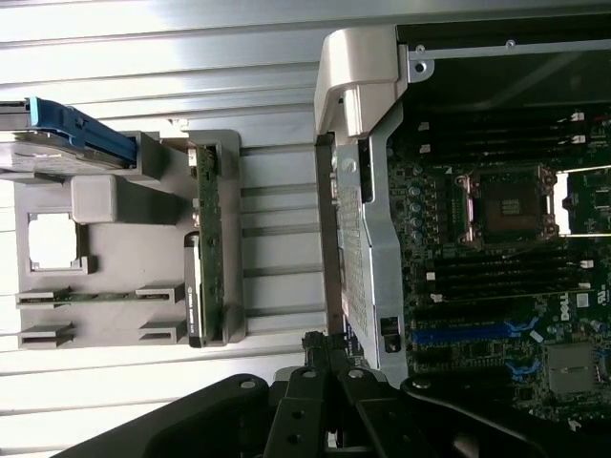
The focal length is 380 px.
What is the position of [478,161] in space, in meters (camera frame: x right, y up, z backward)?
(0.164, 0.068, -0.352)

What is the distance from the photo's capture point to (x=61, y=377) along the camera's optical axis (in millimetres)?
374

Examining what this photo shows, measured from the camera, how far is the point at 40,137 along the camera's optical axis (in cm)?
22.3

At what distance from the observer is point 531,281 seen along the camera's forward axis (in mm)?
354

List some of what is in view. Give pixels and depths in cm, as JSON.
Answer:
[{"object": "gpu", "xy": [205, 248], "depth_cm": 29.6}]

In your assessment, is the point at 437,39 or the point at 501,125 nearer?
the point at 437,39

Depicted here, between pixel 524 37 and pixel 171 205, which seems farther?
pixel 171 205

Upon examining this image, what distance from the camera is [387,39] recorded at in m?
0.200

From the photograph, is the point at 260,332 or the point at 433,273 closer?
the point at 433,273

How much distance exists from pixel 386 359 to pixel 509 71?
198 millimetres

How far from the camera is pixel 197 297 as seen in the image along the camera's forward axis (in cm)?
29.0

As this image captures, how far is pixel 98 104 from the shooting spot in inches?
14.46

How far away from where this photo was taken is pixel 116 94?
0.367 m

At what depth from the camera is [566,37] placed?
204 millimetres

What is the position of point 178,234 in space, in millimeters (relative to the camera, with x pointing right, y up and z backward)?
(-123, -1, -364)

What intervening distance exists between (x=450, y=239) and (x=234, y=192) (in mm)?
210

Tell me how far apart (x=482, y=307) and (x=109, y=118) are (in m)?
0.406

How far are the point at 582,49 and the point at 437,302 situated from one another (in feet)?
0.737
